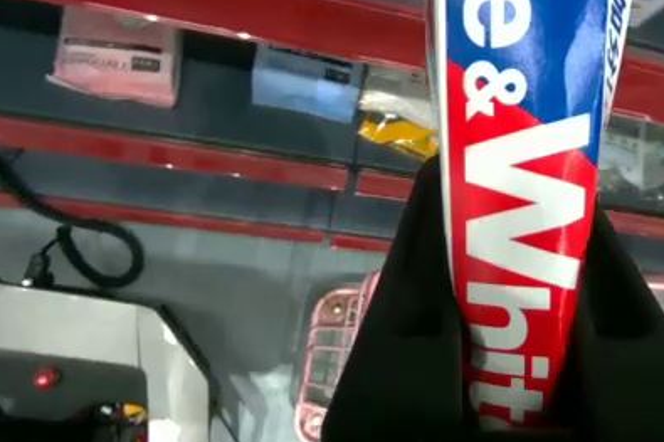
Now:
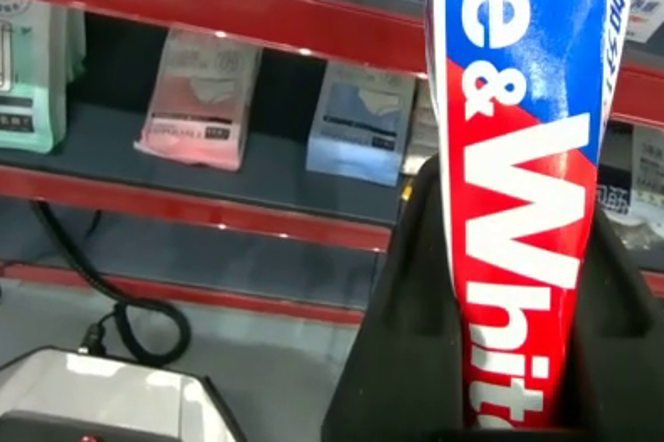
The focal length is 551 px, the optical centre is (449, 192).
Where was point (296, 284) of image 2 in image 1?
[252, 205]
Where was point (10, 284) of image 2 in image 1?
out of view
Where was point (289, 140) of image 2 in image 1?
[231, 67]
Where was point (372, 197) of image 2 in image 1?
[328, 133]
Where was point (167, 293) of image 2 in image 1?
[114, 213]
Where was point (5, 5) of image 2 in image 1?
out of view
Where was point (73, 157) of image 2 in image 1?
out of view
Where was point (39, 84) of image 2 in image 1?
out of view
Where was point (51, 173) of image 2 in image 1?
out of view
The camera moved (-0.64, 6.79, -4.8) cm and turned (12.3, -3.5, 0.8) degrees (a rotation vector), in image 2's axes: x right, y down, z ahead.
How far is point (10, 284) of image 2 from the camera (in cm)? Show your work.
Match in image 1: out of view, so can't triangulate
Depth ~ 100.7 cm
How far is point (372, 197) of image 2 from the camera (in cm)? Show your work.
Match in image 1: (328, 133)
Lens distortion: small
With the camera's turn undone = (328, 133) rotated by (-12.3, 3.5, -0.8) degrees = (363, 253)
Shift in y = 253 - 197 = 56 px
Pixels from centre = 253 - 192 = 61 px
Depth = (focal length * move down - pixels from centre * move ahead) / shift = (551 * 6.79 - 61 * (-4.8)) / 56 = (3741.29 - (-292.8)) / 56 = 4034.09 / 56 = 72.0 cm
